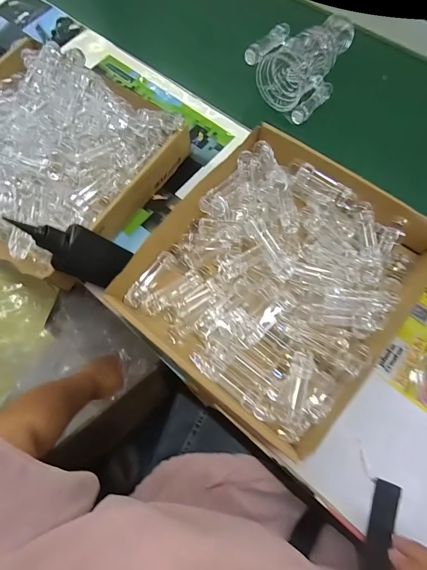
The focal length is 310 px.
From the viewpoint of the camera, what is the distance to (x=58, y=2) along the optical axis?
3.152 ft

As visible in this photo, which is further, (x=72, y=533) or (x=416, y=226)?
(x=416, y=226)

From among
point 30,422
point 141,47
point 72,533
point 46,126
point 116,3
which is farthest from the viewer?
point 141,47

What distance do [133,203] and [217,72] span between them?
1.012m

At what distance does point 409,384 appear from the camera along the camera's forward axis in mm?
358

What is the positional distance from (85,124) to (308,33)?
37.1 cm

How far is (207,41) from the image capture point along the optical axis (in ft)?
3.585

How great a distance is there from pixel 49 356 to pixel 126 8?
1.132 metres

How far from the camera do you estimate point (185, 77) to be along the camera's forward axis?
118.0cm

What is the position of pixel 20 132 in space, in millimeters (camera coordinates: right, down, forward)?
(-261, -206, 420)

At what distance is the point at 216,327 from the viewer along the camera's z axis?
0.357 m

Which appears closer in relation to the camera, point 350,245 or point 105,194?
point 350,245

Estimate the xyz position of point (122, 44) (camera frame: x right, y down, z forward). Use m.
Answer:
(-0.318, -0.846, 1.093)

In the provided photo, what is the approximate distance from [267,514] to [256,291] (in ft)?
0.920

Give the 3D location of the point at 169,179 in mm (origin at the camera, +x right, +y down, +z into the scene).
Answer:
(-65, -154, 457)

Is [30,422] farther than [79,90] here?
No

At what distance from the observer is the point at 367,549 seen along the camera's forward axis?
31.1 centimetres

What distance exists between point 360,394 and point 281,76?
499 mm

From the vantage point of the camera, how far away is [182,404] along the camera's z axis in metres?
0.503

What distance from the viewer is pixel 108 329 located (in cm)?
65.4

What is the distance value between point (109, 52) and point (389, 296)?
0.596m

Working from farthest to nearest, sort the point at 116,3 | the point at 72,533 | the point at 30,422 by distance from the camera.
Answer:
the point at 116,3 → the point at 30,422 → the point at 72,533

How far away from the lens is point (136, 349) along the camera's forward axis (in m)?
0.562
